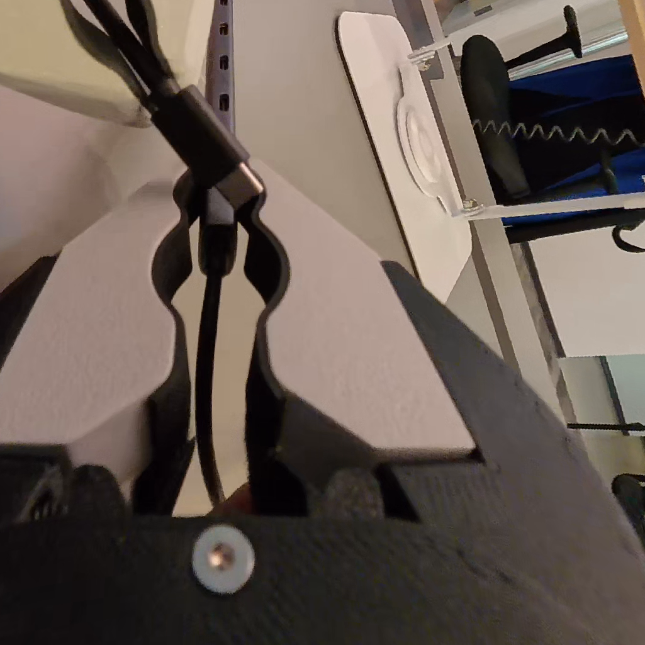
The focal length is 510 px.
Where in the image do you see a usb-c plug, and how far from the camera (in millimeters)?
(220, 156), 102 millimeters

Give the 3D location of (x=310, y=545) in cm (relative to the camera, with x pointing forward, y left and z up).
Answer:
(5.8, 0.2, -2.1)

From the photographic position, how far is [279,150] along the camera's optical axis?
0.242m

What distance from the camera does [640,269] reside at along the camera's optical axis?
4443 mm

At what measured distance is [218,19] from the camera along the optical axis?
0.502 feet

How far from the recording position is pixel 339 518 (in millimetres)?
64

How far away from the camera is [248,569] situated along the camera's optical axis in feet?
0.183

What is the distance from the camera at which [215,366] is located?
7.49 inches

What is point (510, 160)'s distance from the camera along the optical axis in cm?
166.4

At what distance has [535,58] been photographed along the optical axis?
187.2cm
